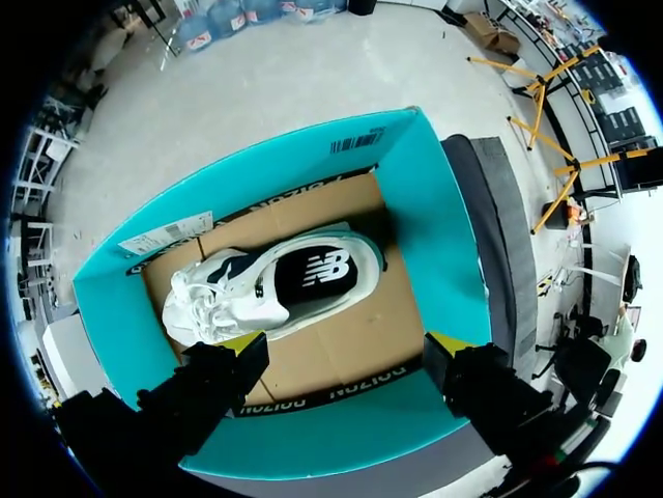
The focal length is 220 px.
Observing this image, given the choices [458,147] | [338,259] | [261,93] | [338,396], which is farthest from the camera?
[261,93]

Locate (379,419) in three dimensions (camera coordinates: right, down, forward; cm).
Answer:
(3.8, 18.7, 19.5)

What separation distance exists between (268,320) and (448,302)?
167mm

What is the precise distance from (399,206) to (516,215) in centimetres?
27.3

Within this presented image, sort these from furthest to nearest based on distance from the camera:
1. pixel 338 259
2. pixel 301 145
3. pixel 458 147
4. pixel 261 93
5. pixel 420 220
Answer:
1. pixel 261 93
2. pixel 458 147
3. pixel 338 259
4. pixel 420 220
5. pixel 301 145

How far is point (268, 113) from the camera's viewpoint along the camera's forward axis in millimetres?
982

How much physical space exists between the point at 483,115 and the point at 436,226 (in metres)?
1.67

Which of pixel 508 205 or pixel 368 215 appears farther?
pixel 508 205

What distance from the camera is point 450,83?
1085mm

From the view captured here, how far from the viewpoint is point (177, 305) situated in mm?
175

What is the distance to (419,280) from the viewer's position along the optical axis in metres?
0.25

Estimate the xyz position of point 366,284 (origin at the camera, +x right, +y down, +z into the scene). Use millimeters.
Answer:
(16, 23, 167)

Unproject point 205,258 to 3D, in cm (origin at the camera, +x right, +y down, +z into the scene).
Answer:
(-19.3, 0.5, 25.4)

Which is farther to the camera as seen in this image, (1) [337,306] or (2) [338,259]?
(2) [338,259]

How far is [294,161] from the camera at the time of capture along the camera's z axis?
0.15 meters

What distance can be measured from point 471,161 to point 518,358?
1.396ft

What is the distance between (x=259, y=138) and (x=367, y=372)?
46.34 inches

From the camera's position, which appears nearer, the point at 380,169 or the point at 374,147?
the point at 374,147

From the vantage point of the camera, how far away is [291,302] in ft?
0.74

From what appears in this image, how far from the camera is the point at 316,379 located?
277mm

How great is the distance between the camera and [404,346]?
0.939ft

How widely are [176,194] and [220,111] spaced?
4.384 ft

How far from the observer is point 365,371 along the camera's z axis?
0.926 ft
